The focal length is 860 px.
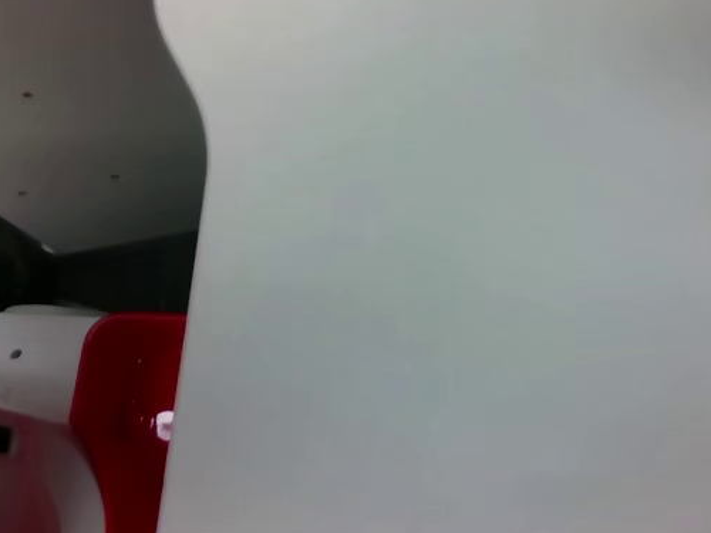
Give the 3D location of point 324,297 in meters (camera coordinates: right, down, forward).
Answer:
(-0.008, 0.008, 0.217)

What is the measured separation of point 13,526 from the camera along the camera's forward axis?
1.818ft

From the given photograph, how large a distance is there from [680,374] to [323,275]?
8.9cm

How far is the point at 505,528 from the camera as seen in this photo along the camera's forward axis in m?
0.194

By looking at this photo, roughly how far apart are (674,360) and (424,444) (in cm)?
6.2

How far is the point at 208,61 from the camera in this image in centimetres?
24.3

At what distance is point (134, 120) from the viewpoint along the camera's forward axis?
73.8cm

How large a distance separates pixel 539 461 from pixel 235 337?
0.081 m

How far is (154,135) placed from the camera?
0.764 m

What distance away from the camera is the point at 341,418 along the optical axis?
20.8 centimetres

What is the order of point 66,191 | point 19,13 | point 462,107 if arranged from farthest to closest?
point 66,191 → point 19,13 → point 462,107

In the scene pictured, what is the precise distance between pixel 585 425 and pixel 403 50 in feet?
0.359

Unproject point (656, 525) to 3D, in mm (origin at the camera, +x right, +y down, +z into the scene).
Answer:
(66, 57, 188)

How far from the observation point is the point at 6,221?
37.61 inches

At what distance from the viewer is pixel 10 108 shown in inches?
28.14

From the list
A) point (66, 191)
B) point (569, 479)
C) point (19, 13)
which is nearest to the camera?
point (569, 479)

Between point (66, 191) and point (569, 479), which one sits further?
point (66, 191)

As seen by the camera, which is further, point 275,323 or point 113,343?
point 113,343

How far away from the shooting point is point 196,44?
0.804ft

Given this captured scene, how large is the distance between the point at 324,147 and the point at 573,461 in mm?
102

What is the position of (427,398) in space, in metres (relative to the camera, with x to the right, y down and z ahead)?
(0.017, 0.032, 0.206)

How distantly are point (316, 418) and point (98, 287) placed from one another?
844 mm

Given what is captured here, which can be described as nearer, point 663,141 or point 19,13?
point 663,141
